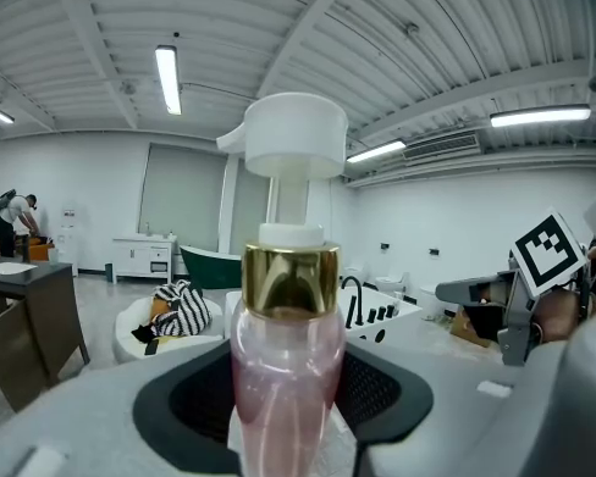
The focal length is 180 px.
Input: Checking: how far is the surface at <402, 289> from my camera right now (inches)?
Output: Roughly 127 inches from the viewpoint.
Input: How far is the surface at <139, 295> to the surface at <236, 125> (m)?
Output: roughly 3.21 metres
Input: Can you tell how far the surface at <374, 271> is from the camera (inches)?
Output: The camera is 172 inches from the surface at <374, 271>.
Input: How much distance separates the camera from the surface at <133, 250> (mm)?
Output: Roughly 2290 millimetres from the viewpoint.
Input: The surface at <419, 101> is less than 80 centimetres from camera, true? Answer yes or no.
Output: no
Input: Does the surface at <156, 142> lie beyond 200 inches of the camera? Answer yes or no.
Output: no
